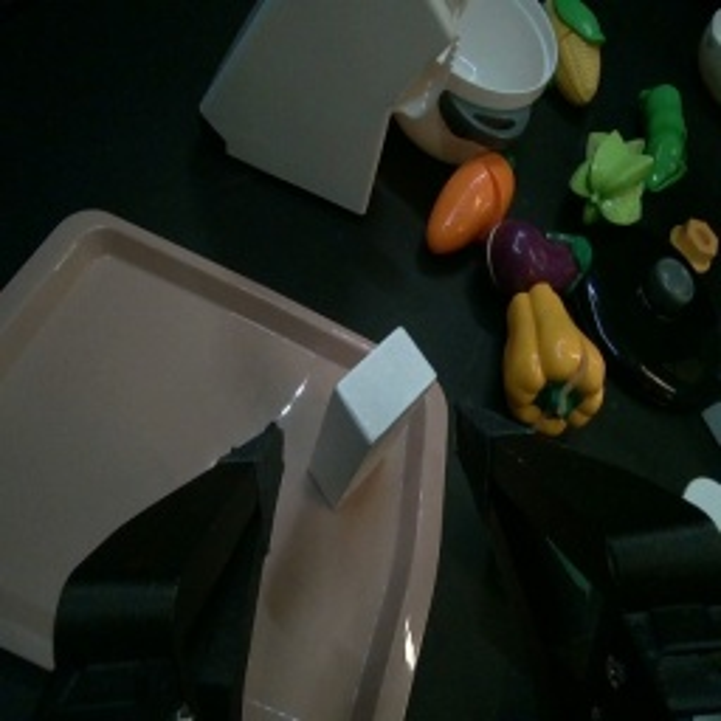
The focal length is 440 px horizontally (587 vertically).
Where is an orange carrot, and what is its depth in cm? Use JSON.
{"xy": [468, 201], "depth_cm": 28.0}
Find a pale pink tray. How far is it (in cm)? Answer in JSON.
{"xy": [170, 426], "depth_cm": 21.6}
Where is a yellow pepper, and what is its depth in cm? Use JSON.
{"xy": [550, 353], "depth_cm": 22.4}
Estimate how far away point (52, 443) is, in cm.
20.2
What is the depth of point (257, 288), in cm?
24.2
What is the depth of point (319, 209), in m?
0.29
